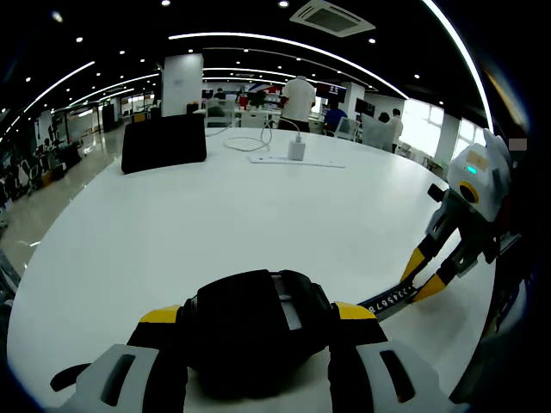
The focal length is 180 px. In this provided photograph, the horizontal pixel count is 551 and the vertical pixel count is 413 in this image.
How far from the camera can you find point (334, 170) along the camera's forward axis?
1.553 feet

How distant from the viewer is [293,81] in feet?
7.64

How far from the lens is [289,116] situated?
103.56 inches

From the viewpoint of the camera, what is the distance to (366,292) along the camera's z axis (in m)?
0.17

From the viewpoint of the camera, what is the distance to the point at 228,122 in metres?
2.61

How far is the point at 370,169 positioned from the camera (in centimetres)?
57.0

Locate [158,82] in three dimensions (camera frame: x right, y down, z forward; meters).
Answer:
(-3.270, -4.177, 3.723)

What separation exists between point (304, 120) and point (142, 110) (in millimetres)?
4966

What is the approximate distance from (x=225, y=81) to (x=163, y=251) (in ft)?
22.40

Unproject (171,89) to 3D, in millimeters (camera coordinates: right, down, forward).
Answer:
(-2761, -3809, 3872)

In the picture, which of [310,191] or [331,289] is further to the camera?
[310,191]

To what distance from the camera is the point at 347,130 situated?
8.158ft

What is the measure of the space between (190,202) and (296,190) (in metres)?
0.19

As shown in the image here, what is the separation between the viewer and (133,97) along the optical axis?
143.88 inches

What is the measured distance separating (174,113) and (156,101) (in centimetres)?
81.1

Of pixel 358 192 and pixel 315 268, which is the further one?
pixel 358 192

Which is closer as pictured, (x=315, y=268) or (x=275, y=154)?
(x=315, y=268)

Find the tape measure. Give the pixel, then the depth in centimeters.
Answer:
(255, 344), 5.5 centimeters
